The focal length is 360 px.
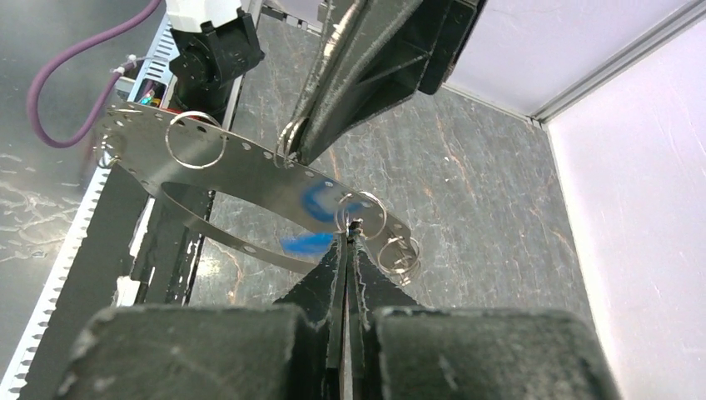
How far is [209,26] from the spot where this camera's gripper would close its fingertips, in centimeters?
32.5

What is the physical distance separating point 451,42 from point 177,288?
375 mm

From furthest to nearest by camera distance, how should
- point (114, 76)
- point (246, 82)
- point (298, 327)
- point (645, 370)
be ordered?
point (645, 370)
point (246, 82)
point (114, 76)
point (298, 327)

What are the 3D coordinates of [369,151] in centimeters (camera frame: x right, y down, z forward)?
(3.0, -8.3, 60.1)

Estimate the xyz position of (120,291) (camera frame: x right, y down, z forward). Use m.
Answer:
(-0.240, 0.093, 0.370)

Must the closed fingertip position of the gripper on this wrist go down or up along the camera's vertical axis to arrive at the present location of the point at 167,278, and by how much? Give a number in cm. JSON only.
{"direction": "down", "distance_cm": 6.9}

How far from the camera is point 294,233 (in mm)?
484

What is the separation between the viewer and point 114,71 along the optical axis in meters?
0.460

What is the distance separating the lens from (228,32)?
38.8 centimetres

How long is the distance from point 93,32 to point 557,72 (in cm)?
87.7

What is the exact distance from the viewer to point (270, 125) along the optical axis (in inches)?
21.17

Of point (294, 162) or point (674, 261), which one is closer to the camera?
point (294, 162)

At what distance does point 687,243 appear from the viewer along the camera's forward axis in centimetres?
60.1

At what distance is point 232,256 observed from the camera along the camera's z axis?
43.7cm

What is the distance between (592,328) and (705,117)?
1.366 ft

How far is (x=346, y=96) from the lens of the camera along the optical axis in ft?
0.473

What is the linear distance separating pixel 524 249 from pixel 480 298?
0.161 m

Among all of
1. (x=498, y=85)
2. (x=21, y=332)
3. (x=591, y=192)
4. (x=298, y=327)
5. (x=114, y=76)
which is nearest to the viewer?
(x=298, y=327)

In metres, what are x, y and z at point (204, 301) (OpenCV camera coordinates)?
(-0.166, 0.113, 0.406)

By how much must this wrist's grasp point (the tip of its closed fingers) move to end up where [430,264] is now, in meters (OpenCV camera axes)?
(0.126, 0.082, 0.411)

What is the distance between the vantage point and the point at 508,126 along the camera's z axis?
80.8 cm

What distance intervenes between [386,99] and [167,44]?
1.550 feet

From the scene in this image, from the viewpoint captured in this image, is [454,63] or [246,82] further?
[246,82]

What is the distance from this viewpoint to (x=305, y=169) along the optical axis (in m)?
0.156

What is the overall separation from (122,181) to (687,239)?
856 mm

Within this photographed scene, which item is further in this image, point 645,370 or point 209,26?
point 645,370

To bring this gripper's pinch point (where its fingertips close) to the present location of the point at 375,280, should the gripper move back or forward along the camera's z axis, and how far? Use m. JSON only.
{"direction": "back", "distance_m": 0.054}
